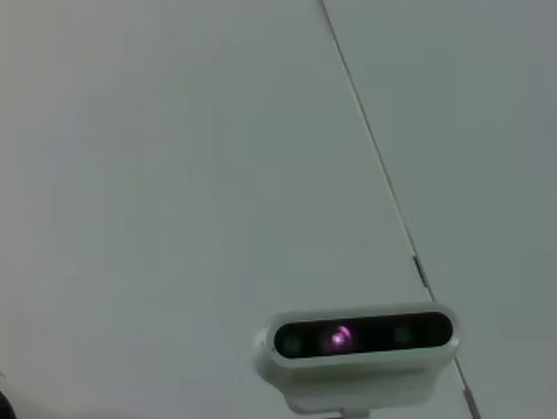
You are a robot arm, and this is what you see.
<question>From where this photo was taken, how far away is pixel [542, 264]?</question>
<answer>About 28.3 inches.</answer>
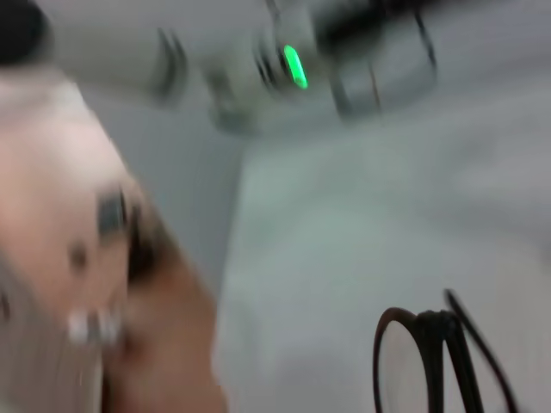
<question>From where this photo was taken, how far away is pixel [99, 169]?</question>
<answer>About 108.9 inches.</answer>
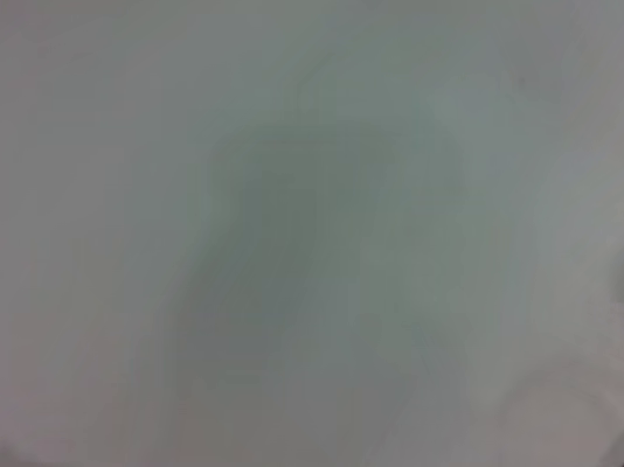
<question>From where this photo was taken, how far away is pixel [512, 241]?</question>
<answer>About 10.9 inches.</answer>
